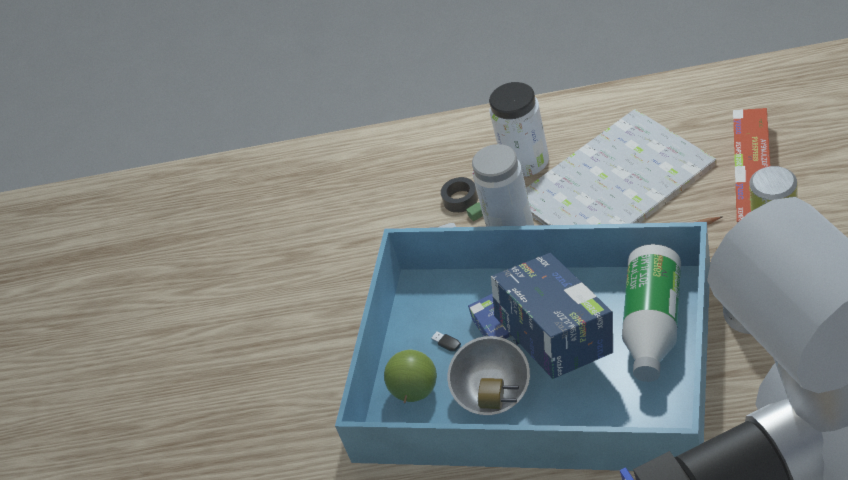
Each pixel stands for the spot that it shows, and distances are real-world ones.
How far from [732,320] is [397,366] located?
1.290 ft

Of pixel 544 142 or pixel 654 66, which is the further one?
pixel 654 66

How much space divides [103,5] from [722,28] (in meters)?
1.708

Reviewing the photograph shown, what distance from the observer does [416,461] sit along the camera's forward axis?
153.5 centimetres

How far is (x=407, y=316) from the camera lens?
1.691 meters

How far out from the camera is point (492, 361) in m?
1.591

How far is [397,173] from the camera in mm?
1877

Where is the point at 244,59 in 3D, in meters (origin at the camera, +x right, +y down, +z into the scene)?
(-0.458, -0.461, 3.434)

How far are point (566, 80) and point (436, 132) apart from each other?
1.258 metres

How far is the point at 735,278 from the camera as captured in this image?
96.6cm

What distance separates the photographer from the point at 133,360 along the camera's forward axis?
1744mm

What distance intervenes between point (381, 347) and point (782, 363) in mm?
773

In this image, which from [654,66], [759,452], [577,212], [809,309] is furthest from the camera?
[654,66]

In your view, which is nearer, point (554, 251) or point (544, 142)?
point (554, 251)

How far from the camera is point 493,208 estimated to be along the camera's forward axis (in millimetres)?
1661

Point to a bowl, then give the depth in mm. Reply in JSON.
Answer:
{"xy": [487, 365], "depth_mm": 1590}

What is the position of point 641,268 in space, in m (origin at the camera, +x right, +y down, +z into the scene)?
(0.256, 0.034, 1.583)

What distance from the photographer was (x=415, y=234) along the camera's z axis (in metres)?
1.691
